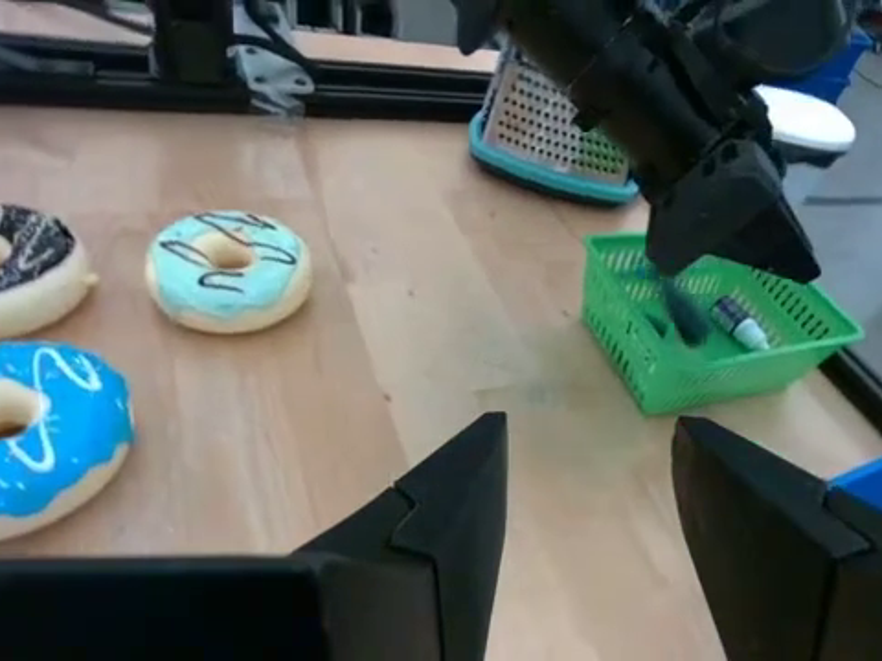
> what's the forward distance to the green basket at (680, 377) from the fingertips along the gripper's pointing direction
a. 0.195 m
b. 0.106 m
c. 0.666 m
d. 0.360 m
a
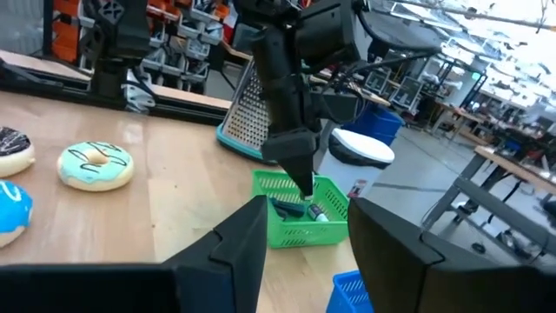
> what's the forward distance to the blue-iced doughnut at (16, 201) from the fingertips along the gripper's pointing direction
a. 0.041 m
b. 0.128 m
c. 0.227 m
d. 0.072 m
b
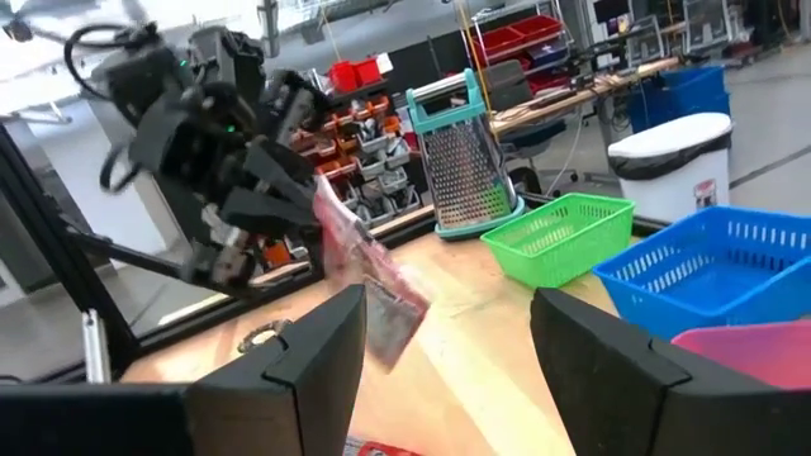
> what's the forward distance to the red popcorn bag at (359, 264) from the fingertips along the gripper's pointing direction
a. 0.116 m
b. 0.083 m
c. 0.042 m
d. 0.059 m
a
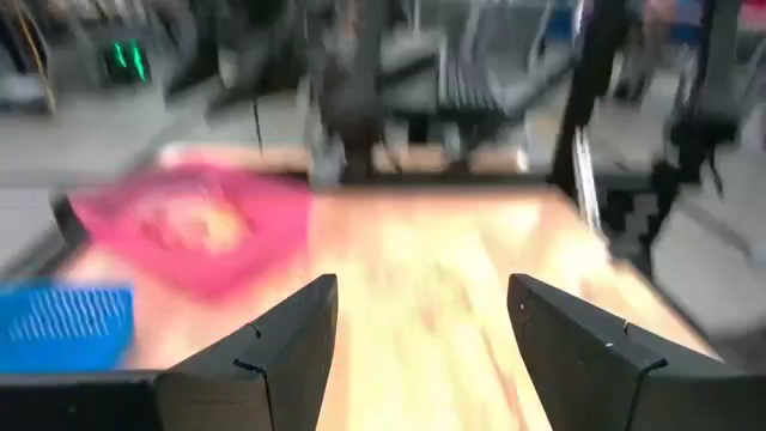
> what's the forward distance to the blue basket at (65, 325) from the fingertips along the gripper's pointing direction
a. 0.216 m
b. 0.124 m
a
